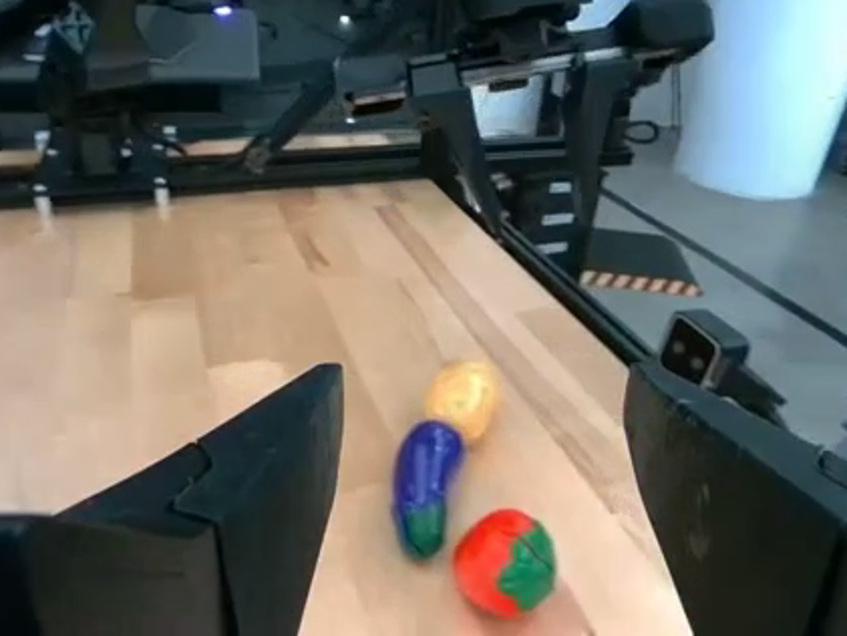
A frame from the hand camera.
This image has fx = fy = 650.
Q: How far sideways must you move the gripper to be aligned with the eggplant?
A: left: 0.8 centimetres
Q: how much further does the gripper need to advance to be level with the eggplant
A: 18.9 centimetres
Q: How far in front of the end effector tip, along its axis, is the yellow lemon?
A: 23.5 centimetres
